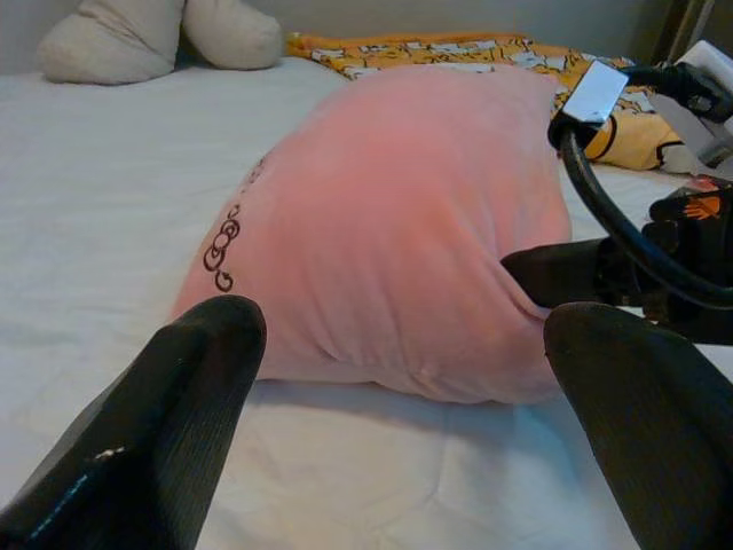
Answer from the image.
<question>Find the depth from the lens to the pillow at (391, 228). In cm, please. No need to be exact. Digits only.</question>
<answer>24</answer>
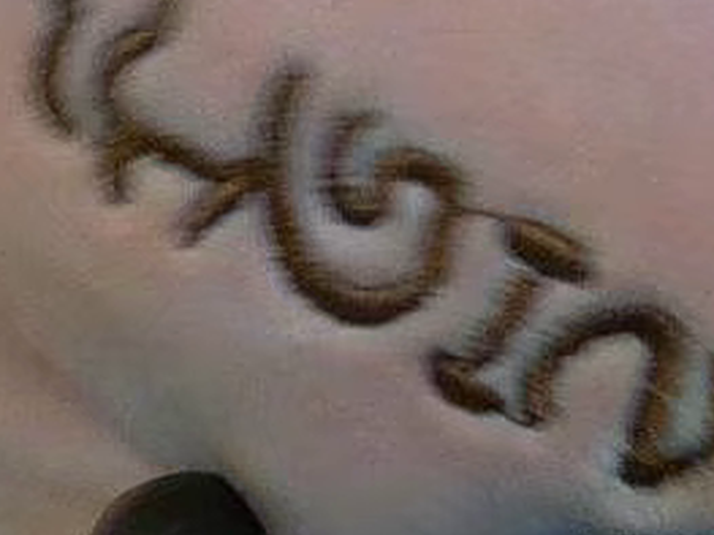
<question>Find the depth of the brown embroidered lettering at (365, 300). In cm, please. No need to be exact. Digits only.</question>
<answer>8</answer>
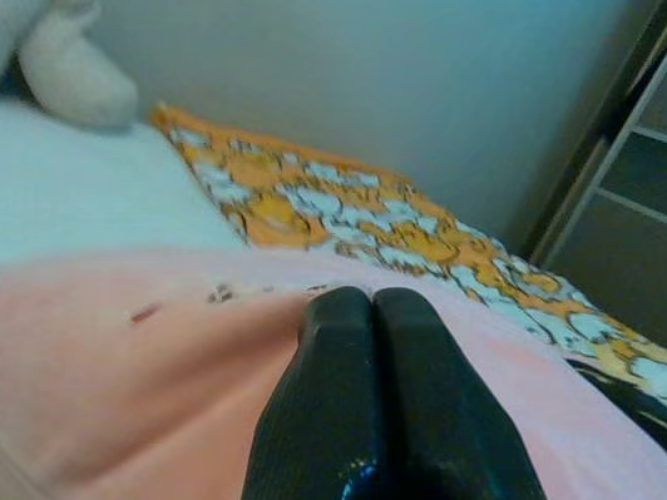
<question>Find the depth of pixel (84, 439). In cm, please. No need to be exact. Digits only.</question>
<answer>13</answer>
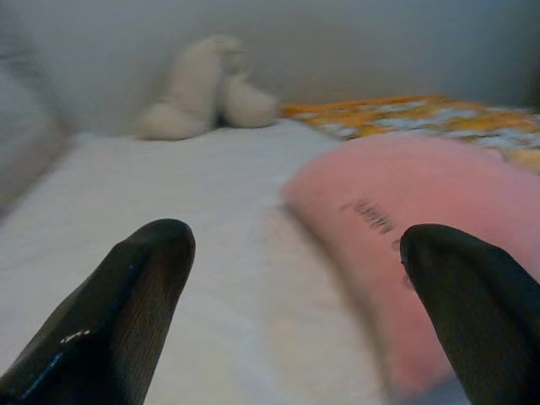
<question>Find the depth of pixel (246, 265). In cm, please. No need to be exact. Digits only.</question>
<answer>44</answer>
